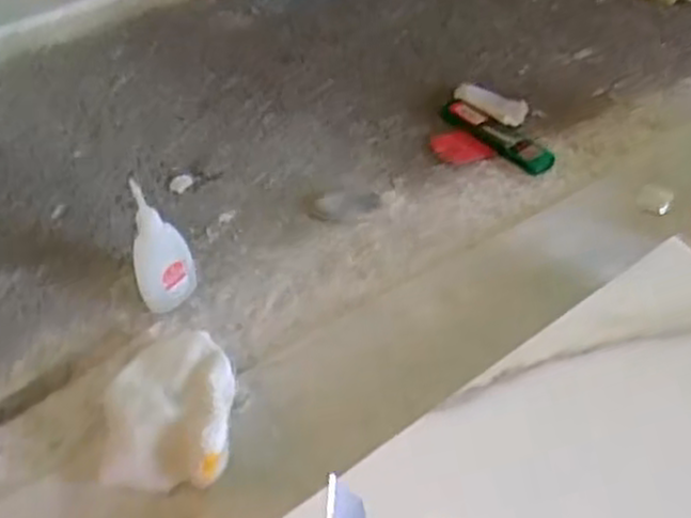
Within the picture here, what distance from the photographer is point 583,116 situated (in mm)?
754

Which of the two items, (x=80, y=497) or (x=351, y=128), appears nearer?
(x=80, y=497)

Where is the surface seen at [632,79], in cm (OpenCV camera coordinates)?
(26.8, -16.7, 79.0)

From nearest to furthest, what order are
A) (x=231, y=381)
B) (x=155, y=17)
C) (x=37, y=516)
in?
(x=37, y=516), (x=231, y=381), (x=155, y=17)

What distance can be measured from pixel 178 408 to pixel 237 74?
1.357ft

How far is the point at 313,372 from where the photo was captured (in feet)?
1.796

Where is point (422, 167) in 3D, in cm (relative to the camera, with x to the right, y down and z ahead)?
(6.4, -7.6, 70.2)

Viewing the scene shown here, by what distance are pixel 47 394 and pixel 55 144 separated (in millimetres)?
283

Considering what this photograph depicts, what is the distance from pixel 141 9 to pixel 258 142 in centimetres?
27.7

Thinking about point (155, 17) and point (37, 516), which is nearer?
point (37, 516)

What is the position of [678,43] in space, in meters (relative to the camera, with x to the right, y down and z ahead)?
(0.323, -0.209, 0.820)

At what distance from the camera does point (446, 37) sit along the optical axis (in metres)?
0.855

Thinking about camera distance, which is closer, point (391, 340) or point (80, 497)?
point (80, 497)

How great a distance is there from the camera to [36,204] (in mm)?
688

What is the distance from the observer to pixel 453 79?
80.5 cm

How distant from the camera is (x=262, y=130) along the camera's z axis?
0.755 meters

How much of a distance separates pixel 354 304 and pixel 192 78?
33.5 centimetres

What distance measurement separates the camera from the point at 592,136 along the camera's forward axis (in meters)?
0.730

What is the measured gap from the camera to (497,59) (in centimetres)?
81.9

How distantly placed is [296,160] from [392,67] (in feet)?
0.549

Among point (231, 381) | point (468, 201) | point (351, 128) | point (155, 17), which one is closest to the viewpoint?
point (231, 381)

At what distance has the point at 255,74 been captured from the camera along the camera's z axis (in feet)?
2.664

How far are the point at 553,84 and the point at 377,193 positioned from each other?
0.739 ft
